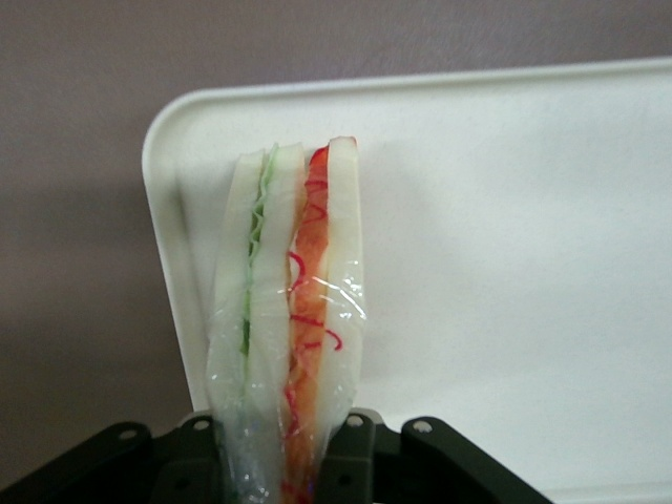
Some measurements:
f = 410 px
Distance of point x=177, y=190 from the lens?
roughly 20 cm

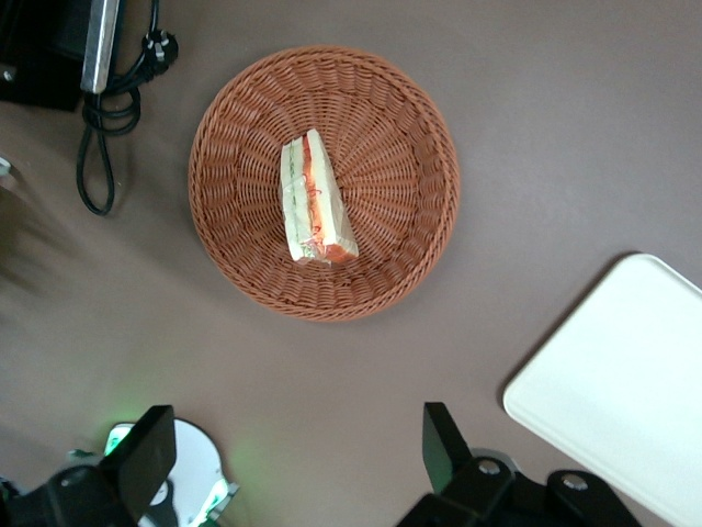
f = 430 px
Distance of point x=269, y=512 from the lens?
roughly 63 cm

